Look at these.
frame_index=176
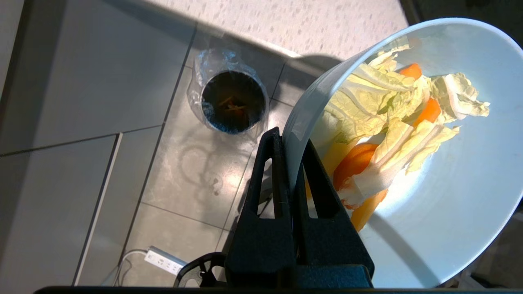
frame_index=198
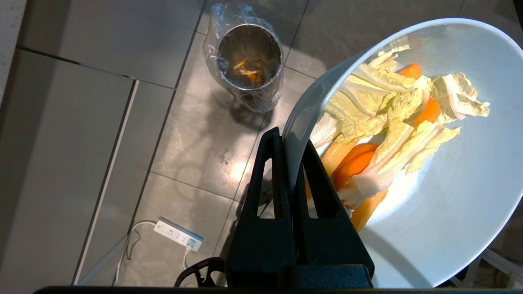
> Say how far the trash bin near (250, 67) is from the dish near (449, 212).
It comes to 91.3 centimetres.
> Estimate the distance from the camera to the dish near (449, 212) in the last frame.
About 16.5 centimetres from the camera.
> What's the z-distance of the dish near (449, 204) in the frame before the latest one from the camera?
Maybe 17.3 centimetres.
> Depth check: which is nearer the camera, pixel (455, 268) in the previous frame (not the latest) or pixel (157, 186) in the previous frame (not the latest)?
It looks like pixel (455, 268) in the previous frame (not the latest) is nearer.
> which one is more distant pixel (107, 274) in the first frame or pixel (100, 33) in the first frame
That would be pixel (107, 274) in the first frame.
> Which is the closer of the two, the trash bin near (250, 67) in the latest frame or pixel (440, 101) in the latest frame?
Closer: pixel (440, 101) in the latest frame
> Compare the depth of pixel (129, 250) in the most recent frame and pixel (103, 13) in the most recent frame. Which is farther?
Pixel (129, 250) in the most recent frame is deeper.
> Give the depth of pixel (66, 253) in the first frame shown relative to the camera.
Maybe 60.4 centimetres.
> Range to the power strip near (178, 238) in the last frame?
113.2 centimetres.
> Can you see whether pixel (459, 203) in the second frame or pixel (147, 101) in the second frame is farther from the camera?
pixel (147, 101) in the second frame
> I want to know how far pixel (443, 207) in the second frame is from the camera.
It's about 16.8 centimetres away.
